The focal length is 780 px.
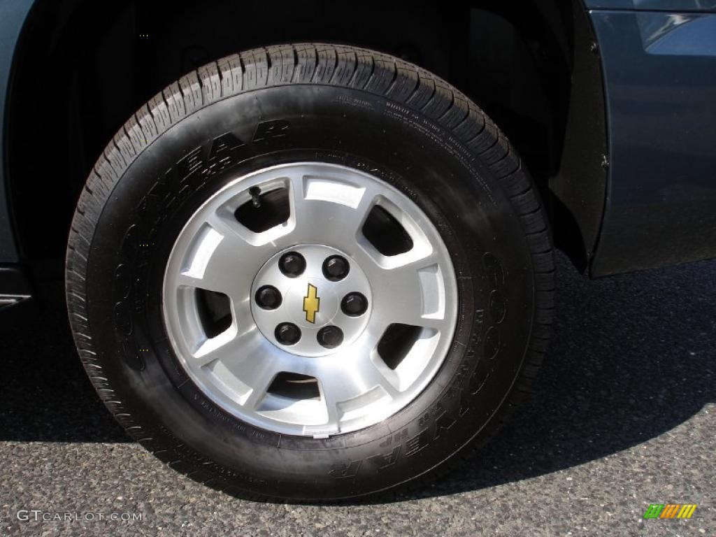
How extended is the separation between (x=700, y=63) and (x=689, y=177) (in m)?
0.24

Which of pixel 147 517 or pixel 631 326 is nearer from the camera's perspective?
pixel 147 517

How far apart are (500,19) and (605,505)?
1.29 m

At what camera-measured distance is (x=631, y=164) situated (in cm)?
167

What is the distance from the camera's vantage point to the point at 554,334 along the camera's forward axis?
267 centimetres

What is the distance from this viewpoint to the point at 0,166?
1.67m

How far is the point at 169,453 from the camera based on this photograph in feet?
5.96

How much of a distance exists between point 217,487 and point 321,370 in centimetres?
38

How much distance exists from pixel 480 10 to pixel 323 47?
0.63 metres

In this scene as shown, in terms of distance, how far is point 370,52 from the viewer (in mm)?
1721

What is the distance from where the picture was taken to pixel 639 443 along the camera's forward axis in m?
2.08

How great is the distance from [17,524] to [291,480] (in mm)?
619

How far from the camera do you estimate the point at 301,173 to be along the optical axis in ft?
5.51

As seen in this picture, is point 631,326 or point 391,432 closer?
point 391,432

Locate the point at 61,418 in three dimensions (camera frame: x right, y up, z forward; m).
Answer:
(-0.83, -0.42, 2.17)

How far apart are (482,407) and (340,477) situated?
36cm

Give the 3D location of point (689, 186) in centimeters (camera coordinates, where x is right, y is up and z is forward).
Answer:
(73, 18, 170)

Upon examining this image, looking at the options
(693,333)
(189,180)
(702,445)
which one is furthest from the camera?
(693,333)

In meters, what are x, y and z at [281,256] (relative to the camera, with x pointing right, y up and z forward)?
(-0.17, 0.03, 1.74)

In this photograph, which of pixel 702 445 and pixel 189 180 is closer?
pixel 189 180

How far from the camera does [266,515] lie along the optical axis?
1808 mm

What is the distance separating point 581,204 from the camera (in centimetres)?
187

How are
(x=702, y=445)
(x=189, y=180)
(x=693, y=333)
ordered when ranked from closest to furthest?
(x=189, y=180) → (x=702, y=445) → (x=693, y=333)
